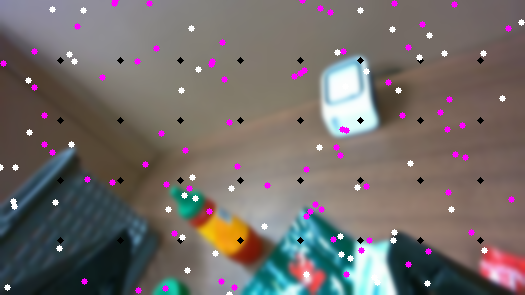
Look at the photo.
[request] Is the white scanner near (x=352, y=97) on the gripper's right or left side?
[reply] Right
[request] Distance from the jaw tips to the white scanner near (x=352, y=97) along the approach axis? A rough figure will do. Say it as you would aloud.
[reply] Thirty-nine centimetres
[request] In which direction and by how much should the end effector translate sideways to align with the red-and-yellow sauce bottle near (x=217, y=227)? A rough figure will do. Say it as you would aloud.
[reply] Left six centimetres
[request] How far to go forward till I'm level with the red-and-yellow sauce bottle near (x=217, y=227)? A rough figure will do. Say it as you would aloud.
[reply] Twenty-three centimetres
